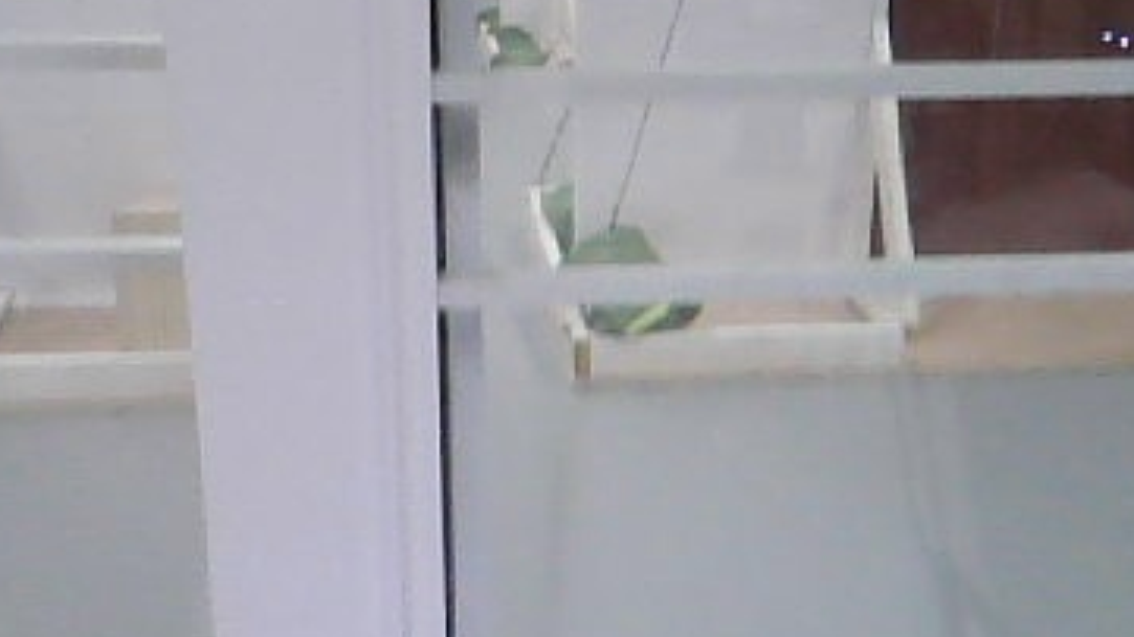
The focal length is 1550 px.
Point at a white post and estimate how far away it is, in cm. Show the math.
Position in the image: (309, 327)
Edges: (190, 318), (434, 305)
Size in pixels = sqrt((434 - 190)**2 + (318 - 305)**2) = 244 px
Actual size ~ 7.5 cm
Distance = focal length * actual size / size in pixels = 1550 * 7.5 / 244 = 47.6 cm
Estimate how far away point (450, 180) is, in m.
0.492
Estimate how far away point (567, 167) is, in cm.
50.7
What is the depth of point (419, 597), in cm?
52.3
